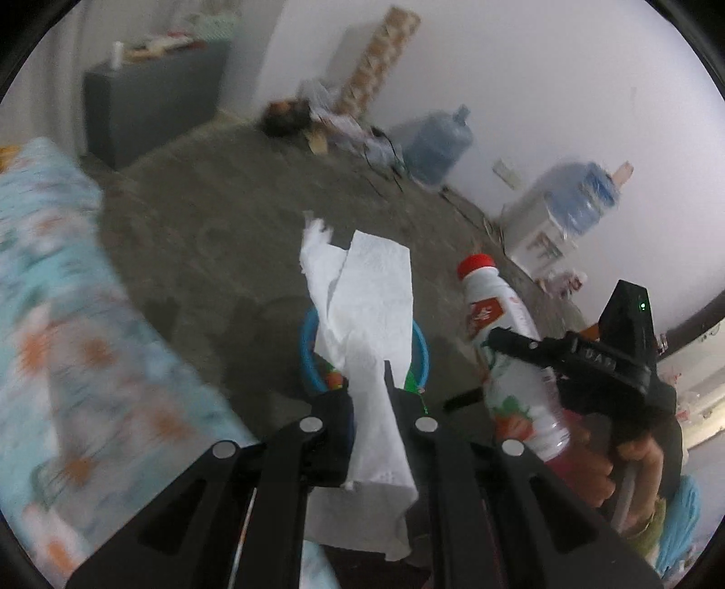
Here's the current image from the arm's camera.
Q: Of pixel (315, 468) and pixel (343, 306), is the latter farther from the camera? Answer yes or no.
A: yes
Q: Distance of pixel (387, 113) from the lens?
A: 1.236 metres
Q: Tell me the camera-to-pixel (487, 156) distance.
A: 1.234 metres
